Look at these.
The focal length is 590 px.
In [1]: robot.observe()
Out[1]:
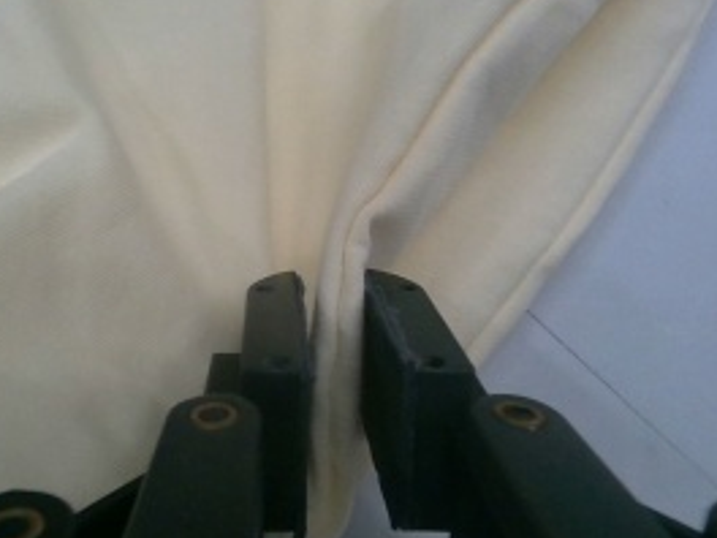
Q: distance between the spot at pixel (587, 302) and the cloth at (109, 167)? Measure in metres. About 0.11 m.
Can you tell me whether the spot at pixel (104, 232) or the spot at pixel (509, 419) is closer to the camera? The spot at pixel (509, 419).
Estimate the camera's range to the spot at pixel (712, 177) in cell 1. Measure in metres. About 0.15 m.
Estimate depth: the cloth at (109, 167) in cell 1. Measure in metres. About 0.12 m.
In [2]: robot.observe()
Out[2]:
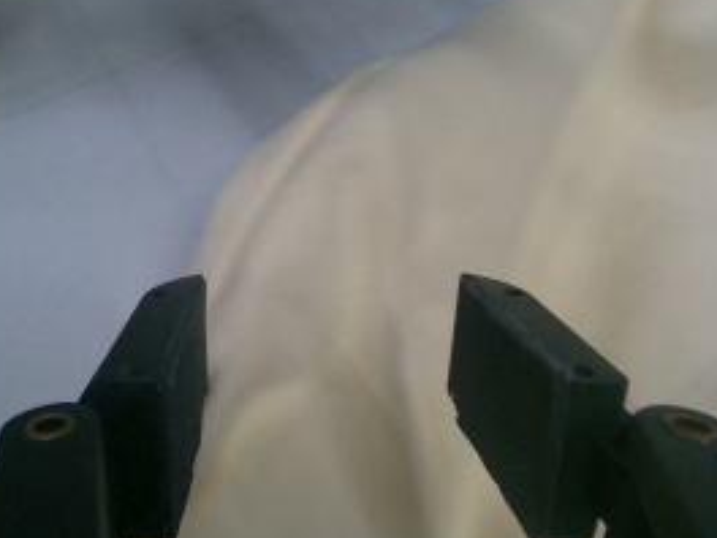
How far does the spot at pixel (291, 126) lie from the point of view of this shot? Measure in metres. About 0.20 m.
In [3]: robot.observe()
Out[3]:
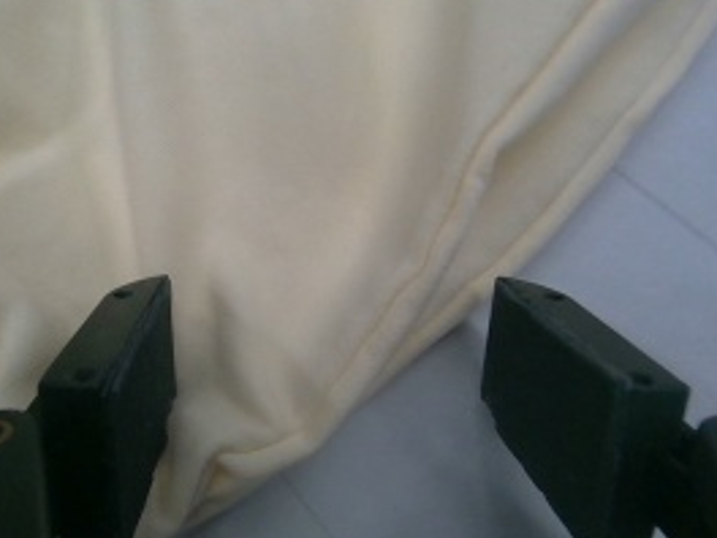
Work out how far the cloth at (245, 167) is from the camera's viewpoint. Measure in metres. About 0.11 m.
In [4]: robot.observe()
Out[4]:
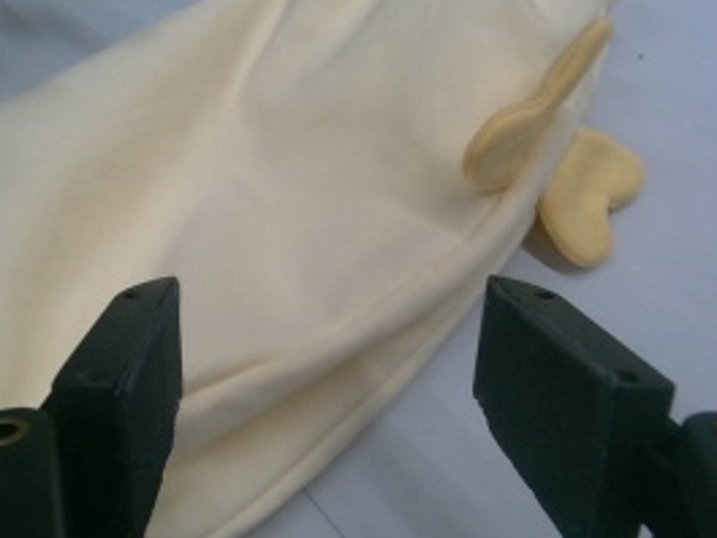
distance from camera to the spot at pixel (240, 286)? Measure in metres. About 0.15 m.
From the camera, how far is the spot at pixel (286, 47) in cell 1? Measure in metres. About 0.14 m.
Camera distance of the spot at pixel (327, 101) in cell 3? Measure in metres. About 0.11 m.
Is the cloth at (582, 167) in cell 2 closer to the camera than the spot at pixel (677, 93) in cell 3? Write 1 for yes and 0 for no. 0
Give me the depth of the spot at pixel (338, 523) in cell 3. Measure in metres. About 0.11 m.
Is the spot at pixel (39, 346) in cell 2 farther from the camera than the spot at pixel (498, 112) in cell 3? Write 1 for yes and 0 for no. 1
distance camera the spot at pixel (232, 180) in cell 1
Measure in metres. About 0.13 m.
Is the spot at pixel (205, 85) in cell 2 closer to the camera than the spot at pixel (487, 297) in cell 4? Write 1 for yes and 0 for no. 0
